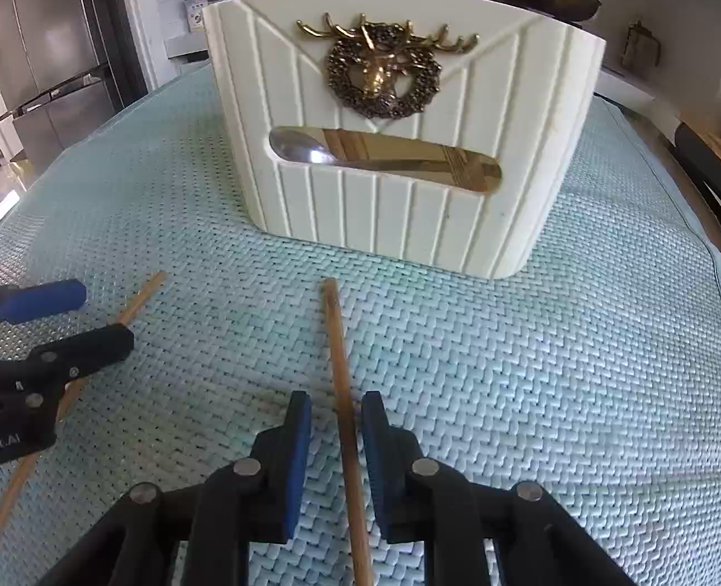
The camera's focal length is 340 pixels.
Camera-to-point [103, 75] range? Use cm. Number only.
56.4
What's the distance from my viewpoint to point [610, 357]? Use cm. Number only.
13.9
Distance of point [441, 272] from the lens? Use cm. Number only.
17.0
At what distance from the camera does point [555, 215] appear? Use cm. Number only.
20.7
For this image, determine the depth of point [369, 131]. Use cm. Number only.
11.9
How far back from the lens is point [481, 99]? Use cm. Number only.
9.7
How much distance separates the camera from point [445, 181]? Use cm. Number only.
12.8
